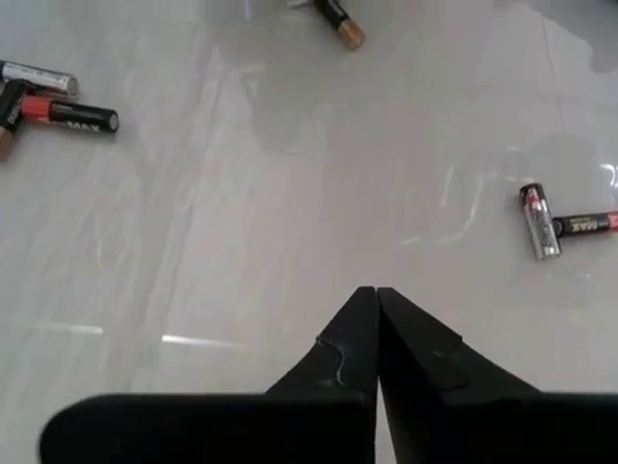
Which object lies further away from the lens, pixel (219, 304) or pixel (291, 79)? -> pixel (291, 79)
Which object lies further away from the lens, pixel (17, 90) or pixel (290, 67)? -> pixel (290, 67)
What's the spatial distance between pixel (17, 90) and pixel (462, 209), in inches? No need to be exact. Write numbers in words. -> eleven inches
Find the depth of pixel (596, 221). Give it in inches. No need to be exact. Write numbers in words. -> ten inches
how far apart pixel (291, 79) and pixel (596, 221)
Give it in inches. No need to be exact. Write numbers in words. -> nine inches
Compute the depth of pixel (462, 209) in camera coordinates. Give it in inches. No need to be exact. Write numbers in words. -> ten inches
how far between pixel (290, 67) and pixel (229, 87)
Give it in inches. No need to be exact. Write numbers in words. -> two inches
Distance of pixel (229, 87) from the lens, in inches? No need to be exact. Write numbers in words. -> eleven inches
